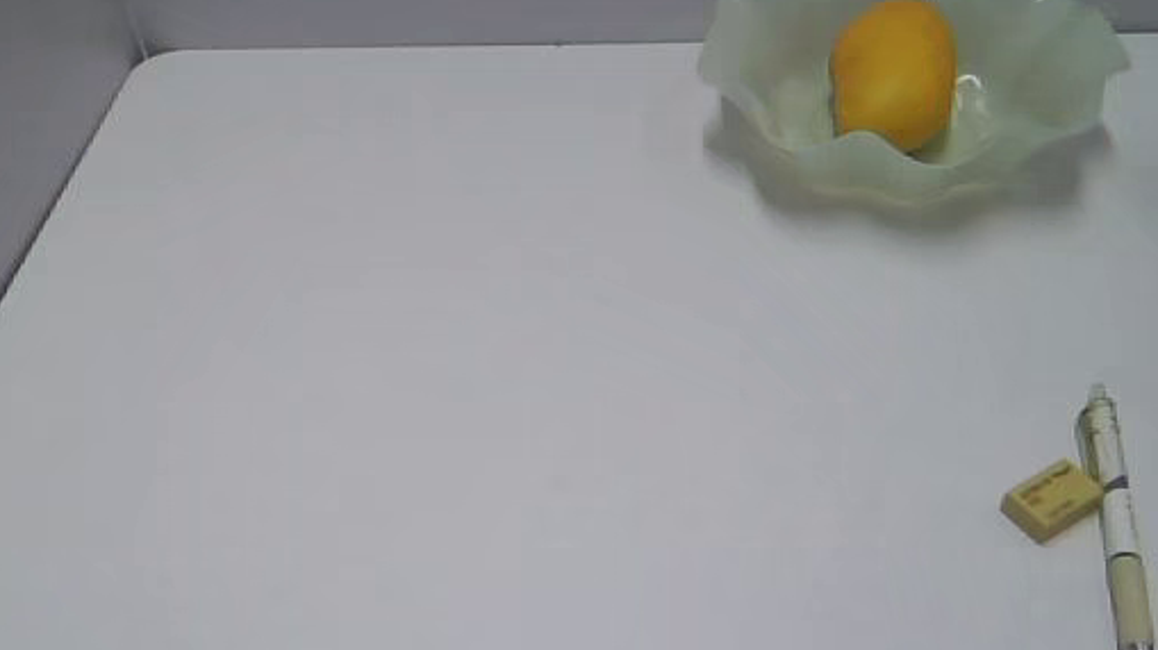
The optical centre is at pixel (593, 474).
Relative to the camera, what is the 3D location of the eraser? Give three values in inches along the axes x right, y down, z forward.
(7.0, 0.3, 16.9)

